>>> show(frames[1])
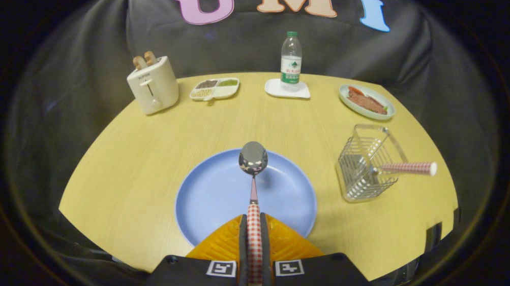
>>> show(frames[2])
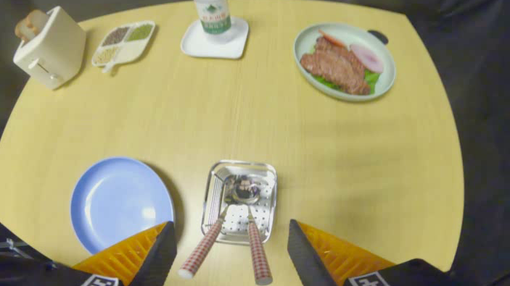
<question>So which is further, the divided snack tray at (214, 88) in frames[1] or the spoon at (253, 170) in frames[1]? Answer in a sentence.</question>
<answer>I think the divided snack tray.</answer>
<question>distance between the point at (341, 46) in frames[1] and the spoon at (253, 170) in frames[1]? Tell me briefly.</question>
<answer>About 752 mm apart.</answer>
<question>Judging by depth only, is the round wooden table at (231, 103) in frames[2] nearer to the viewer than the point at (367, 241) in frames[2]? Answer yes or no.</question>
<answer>no</answer>
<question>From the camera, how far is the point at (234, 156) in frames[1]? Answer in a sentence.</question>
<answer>That's 295 mm.</answer>
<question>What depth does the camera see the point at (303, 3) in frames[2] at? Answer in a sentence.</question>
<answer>The point at (303, 3) in frames[2] sits about 503 mm away.</answer>
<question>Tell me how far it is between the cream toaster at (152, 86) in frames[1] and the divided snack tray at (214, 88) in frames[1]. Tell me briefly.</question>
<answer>Just about 211 mm.</answer>
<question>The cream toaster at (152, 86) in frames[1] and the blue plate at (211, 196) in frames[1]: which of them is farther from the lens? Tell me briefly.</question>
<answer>Farther: the cream toaster</answer>
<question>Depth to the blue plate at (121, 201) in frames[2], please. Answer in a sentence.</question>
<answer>The blue plate at (121, 201) in frames[2] sits about 340 mm away.</answer>
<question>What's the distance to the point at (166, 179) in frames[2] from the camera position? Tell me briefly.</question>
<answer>About 359 mm from the camera.</answer>
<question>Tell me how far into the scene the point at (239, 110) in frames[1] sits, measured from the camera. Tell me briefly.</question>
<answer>444 mm or so.</answer>
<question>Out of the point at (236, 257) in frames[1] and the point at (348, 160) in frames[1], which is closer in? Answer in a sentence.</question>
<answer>That's the point at (236, 257) in frames[1].</answer>
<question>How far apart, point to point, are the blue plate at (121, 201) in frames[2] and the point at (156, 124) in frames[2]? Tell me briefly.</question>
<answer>Around 169 mm, point to point.</answer>
